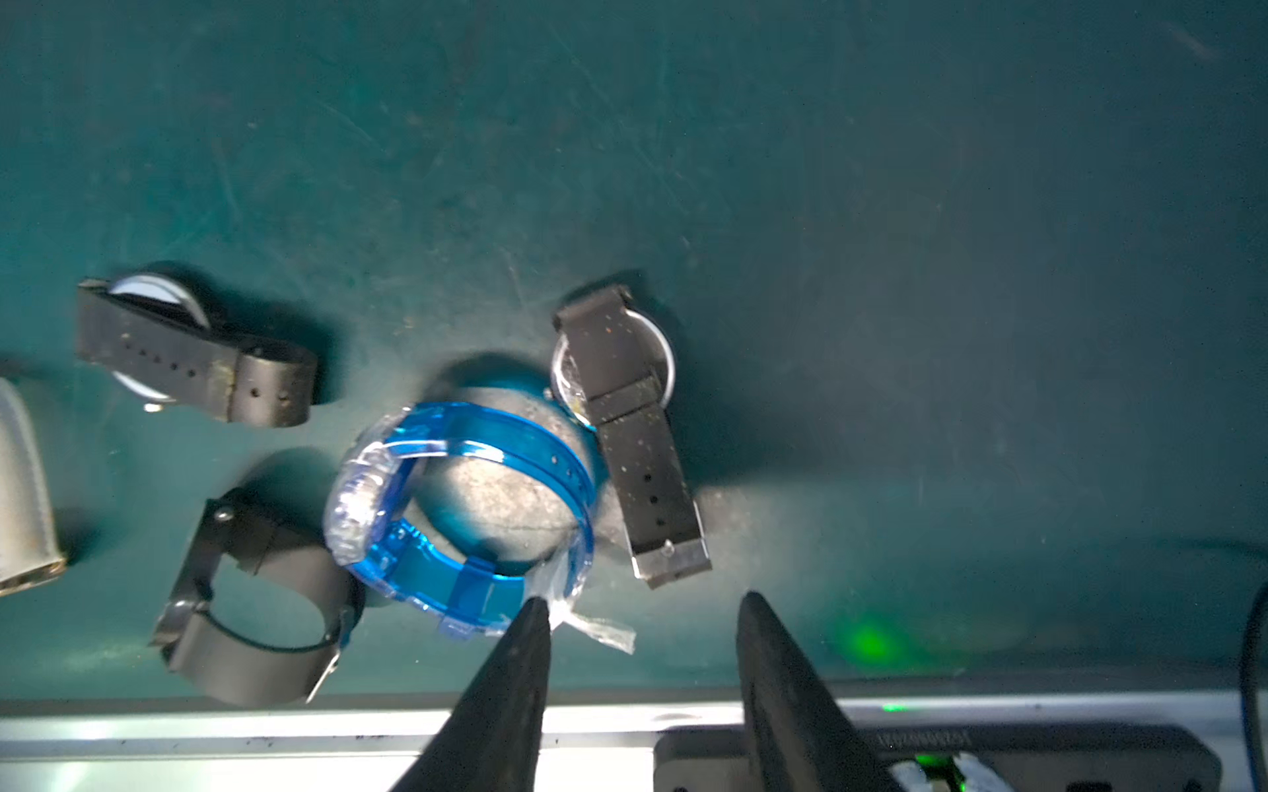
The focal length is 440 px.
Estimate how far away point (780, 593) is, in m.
0.161
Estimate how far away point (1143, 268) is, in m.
0.139
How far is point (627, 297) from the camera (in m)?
0.143
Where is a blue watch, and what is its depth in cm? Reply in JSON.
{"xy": [376, 542], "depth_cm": 13.2}
